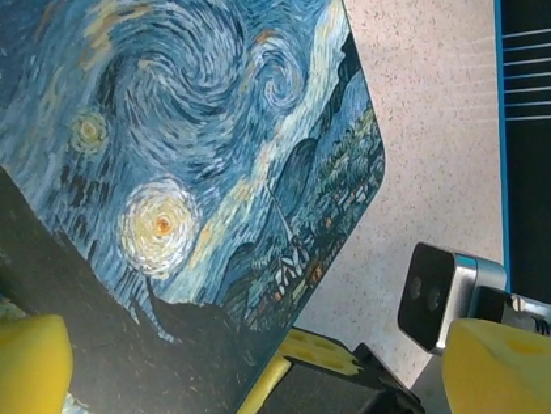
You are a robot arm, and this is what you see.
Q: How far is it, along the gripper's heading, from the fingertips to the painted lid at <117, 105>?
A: 35 mm
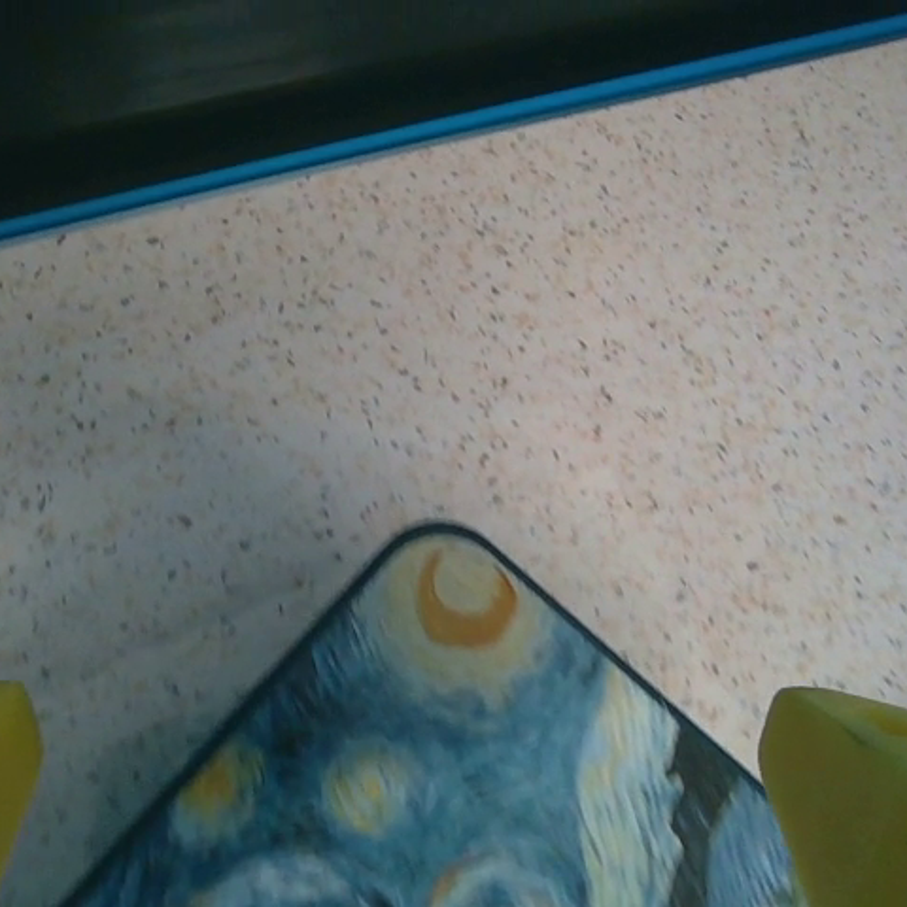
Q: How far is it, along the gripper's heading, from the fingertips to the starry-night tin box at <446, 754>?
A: 24 mm
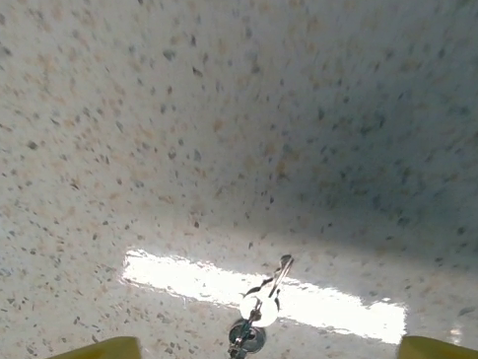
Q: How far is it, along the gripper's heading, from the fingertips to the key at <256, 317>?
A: 46 mm
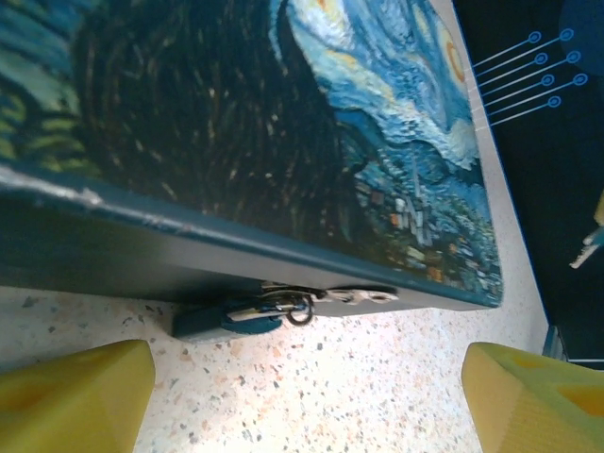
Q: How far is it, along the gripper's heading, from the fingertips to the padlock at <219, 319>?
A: 11 mm
